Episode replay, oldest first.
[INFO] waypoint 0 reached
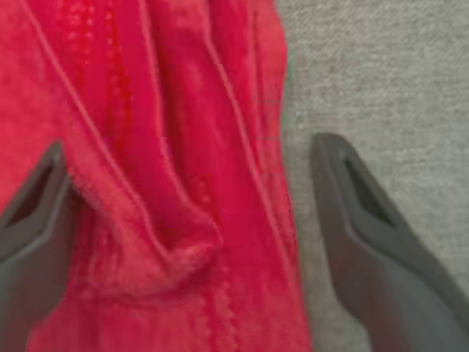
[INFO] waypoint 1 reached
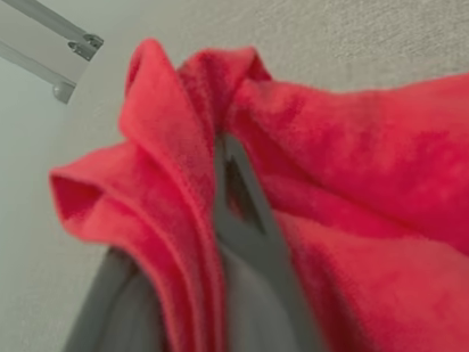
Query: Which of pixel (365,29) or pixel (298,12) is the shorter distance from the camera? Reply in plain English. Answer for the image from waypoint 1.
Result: pixel (365,29)
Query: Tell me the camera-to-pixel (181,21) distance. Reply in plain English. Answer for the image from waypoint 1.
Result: 45 centimeters, roughly.
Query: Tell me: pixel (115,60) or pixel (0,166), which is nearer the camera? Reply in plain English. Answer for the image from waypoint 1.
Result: Pretty sure it's pixel (115,60).
